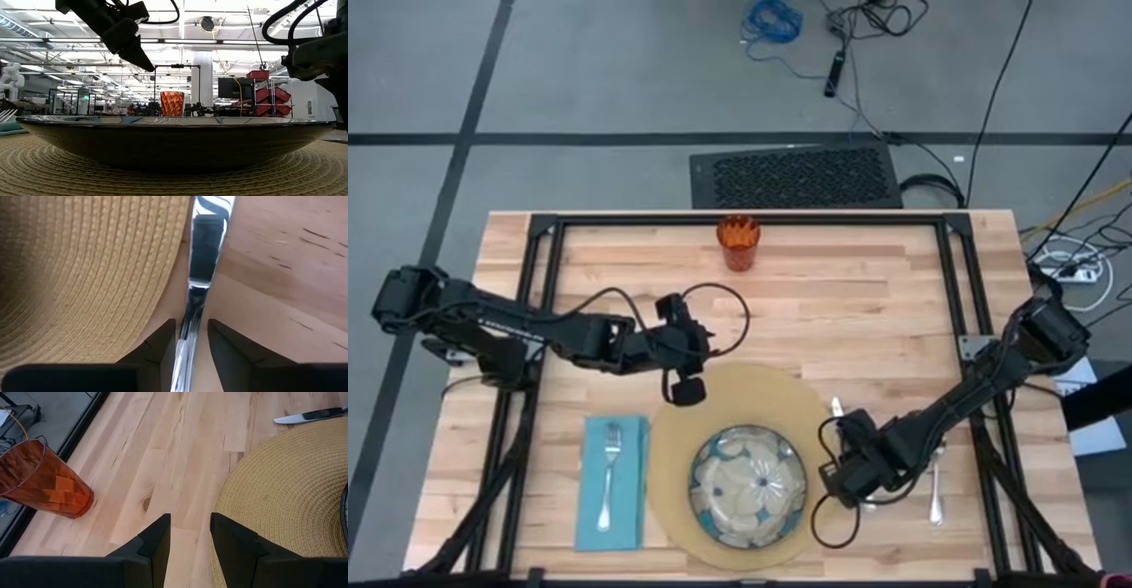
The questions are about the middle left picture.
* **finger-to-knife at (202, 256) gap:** 1.7 in
